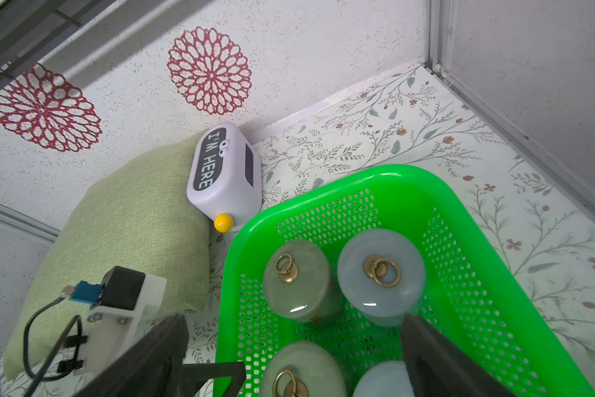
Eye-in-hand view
Query: Can you tell how far the green pillow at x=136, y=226 is from the camera?
Result: About 0.384 meters from the camera.
Query: distance gripper fingertips→the small yellow ball?
Result: About 0.314 meters.
Query: How far should the hand move laterally to line up with the green pillow?
Result: Something like 0.264 meters to the left.
